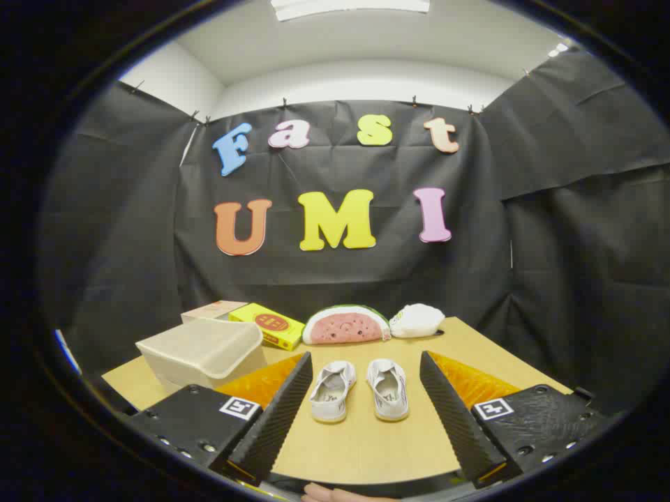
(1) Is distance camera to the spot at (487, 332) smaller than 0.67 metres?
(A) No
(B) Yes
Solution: A
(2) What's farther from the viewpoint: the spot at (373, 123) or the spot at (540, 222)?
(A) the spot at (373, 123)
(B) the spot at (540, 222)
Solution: A
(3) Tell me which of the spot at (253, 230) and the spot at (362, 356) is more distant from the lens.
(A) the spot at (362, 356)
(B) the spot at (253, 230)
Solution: B
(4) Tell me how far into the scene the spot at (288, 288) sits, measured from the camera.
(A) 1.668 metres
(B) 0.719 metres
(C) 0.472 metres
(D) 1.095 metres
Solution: D
